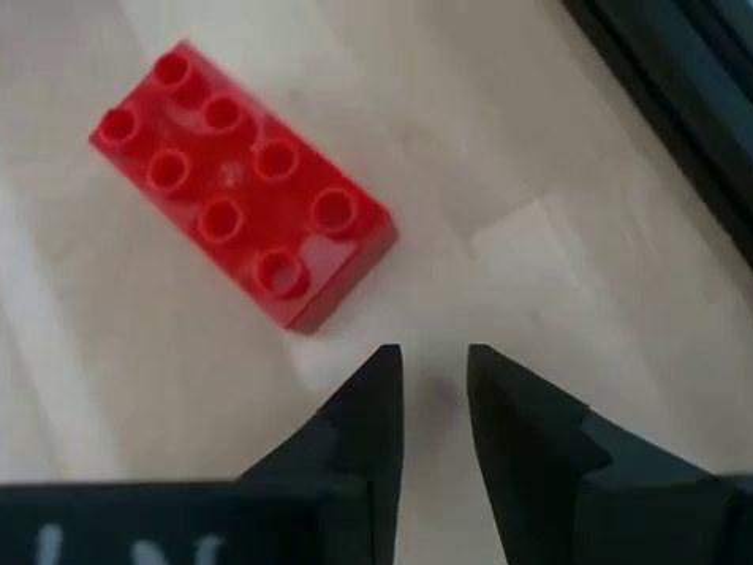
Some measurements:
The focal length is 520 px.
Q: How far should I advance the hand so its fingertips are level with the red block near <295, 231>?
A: Approx. 0.8 centimeters
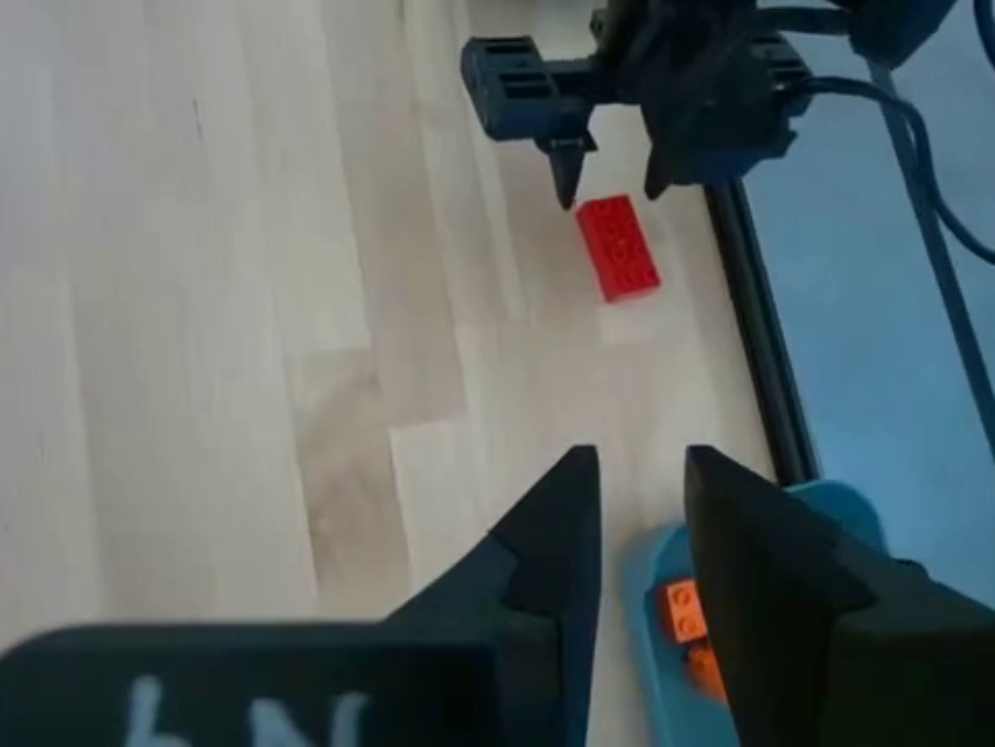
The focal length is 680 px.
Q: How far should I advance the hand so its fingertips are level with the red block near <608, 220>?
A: Approx. 34.1 centimeters
